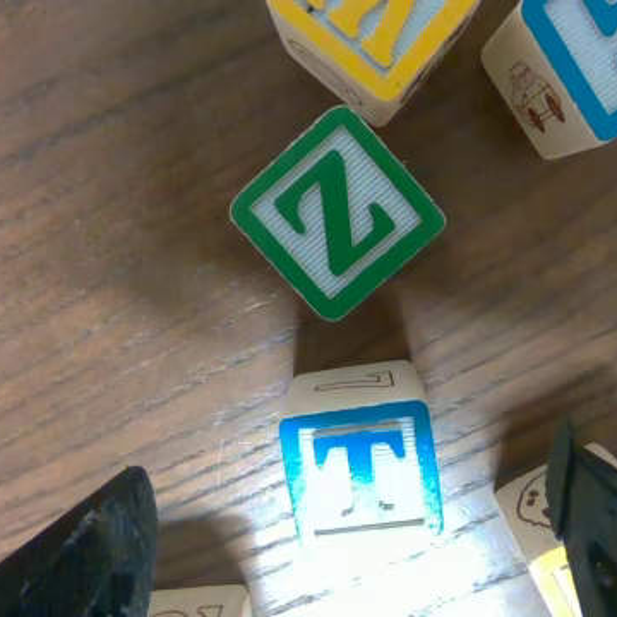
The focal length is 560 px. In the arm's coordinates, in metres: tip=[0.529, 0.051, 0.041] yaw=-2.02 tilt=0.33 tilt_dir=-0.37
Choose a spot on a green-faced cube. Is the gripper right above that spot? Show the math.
Green-faced cube: at (335, 211)
Spot straight below the gripper: (344, 475)
Gap right in the image ≈ -0.001 m
Gap up in the image ≈ 0.051 m
Image right, in the arm's axes = (cos(yaw), sin(yaw)) = (cos(-2.02), sin(-2.02)) = (-0.434, -0.901)
Image up, in the arm's axes = (-sin(yaw), cos(yaw)) = (0.901, -0.434)
Move = gap right × image right + gap up × image up = -0.001 × (-0.434, -0.901) + 0.051 × (0.901, -0.434) = (0.046, -0.021) m
Goal = tip + move = (0.529, 0.051) + (0.046, -0.021) = (0.575, 0.030) m
Distance to move = √(0.046² + (-0.021)²) = 0.051 m
Lined up (within 0.02 m)? 0.051 ≥ 0.02, so no
